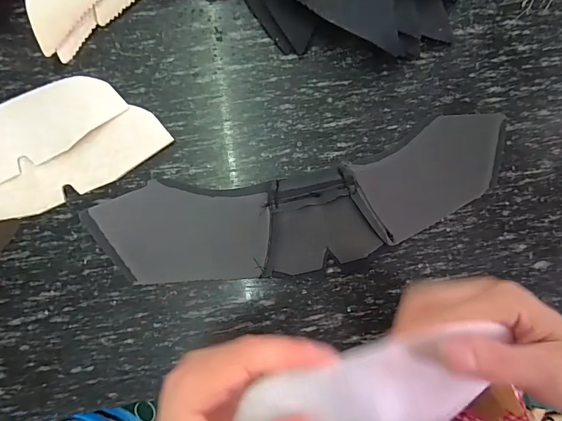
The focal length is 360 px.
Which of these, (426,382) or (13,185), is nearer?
(426,382)

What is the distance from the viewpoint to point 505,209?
0.286 metres

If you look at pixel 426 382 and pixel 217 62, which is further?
pixel 217 62

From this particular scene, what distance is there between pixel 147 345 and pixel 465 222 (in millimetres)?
266

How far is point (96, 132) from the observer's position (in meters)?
0.293

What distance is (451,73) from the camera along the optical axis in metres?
0.298

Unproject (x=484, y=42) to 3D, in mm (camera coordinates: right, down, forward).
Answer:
(173, -143, 299)

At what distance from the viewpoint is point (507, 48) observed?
0.299 metres

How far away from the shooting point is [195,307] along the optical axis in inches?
11.19

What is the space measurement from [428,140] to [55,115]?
297 millimetres

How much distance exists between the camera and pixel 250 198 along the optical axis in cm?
28.6

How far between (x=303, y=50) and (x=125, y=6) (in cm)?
14.9

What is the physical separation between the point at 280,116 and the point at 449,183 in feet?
0.486

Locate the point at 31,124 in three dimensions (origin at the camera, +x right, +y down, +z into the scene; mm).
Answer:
(-192, -67, 295)

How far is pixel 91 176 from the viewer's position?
0.959ft

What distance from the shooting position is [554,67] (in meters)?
0.296

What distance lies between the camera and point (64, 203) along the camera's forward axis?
293mm

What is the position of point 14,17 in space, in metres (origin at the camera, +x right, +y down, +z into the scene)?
(-0.214, -0.156, 0.309)

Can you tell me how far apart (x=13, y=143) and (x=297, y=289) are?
24.6 centimetres

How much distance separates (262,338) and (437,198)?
18.6cm

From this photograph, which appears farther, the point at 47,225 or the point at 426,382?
the point at 47,225
